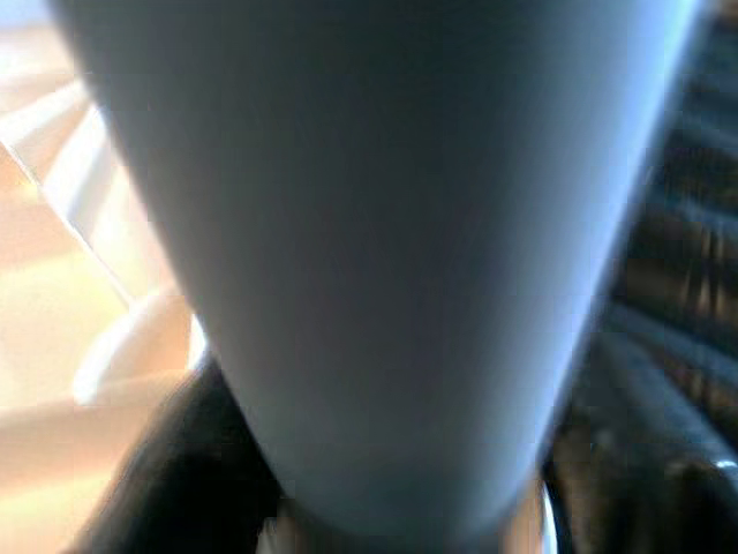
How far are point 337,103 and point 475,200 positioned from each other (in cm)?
1.6

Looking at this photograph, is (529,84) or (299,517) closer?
(529,84)

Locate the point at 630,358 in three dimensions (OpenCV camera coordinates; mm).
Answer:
(36, 12, 65)

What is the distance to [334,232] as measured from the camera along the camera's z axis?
48mm

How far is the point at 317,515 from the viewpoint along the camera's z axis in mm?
61

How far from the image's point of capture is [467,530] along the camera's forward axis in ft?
0.197

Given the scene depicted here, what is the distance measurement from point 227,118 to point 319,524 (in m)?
0.052

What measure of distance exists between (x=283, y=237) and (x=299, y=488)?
3.4 cm

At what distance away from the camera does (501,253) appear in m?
0.048

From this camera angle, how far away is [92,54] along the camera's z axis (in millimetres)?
44

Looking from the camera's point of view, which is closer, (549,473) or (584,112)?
(584,112)

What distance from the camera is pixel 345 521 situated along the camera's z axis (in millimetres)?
60

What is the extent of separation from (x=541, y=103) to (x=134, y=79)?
0.123ft

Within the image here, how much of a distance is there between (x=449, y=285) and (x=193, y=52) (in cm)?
3.3

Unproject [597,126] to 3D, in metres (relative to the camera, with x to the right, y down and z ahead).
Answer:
(0.022, -0.014, 0.045)

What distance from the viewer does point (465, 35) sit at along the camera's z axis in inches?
1.50

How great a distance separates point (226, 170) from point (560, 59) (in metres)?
0.032

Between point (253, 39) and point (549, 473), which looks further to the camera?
point (549, 473)

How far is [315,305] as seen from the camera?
0.052m

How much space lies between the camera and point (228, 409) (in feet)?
0.198

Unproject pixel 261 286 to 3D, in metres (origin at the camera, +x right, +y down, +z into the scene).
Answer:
(-0.012, 0.002, 0.052)
